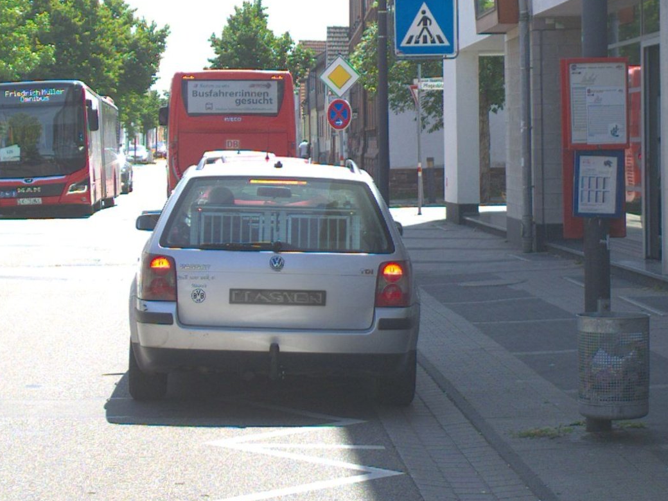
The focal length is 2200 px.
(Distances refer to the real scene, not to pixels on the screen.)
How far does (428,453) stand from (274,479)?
136cm

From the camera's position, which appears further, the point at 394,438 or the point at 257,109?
the point at 257,109

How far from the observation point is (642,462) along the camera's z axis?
10.7 metres

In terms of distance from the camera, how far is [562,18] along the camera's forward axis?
2971 cm

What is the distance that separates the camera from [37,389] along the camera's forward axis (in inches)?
544

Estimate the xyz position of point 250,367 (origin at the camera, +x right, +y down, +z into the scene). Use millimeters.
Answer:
(-467, 651, 12291)

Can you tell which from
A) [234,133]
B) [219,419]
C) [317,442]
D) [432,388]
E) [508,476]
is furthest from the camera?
[234,133]

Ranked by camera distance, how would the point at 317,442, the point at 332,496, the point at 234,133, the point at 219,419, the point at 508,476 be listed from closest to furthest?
1. the point at 332,496
2. the point at 508,476
3. the point at 317,442
4. the point at 219,419
5. the point at 234,133

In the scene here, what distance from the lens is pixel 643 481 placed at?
10166 mm

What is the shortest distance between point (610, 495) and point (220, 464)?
6.46 feet

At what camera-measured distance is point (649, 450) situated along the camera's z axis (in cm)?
1106

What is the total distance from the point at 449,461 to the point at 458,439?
3.46ft

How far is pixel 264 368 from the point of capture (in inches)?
482

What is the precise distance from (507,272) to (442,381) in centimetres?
1128

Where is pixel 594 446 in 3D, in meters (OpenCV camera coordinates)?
(1.31, 0.98, 11.16)

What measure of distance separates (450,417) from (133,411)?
1843 mm

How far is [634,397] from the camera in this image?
11.2 metres

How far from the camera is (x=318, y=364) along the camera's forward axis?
1224cm

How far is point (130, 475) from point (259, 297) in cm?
225

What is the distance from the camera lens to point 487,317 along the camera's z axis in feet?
64.1

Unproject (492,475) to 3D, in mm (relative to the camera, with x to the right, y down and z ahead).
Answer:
(752, 1060, 10484)

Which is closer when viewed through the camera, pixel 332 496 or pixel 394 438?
pixel 332 496

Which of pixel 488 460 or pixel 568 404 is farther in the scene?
pixel 568 404
